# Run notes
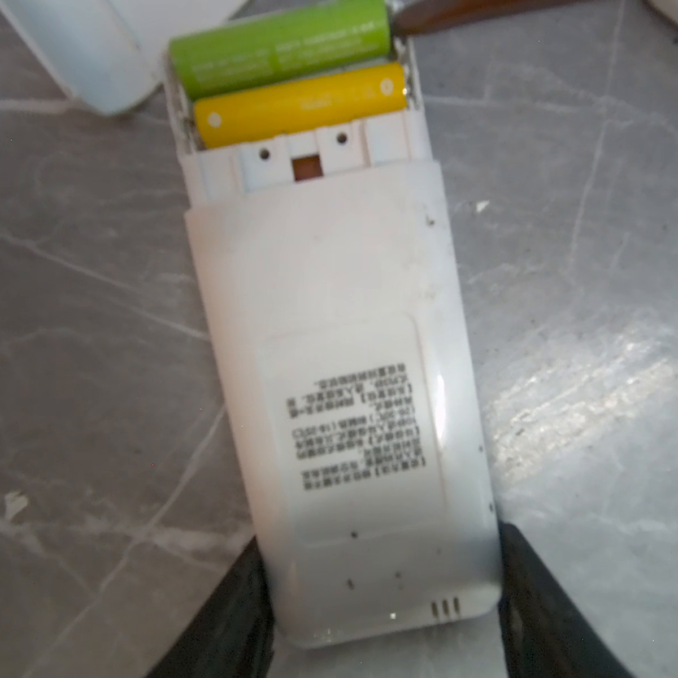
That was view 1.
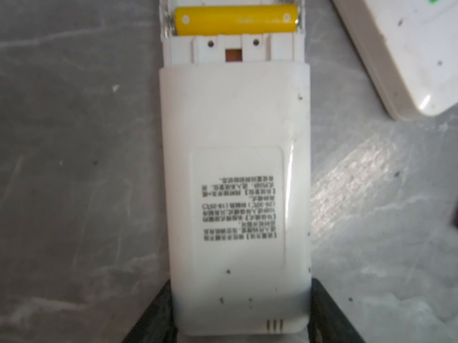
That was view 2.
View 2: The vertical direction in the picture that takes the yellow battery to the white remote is down.
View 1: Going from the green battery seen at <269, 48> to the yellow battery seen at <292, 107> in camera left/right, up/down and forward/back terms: 0 cm to the right, 1 cm down and 0 cm forward.
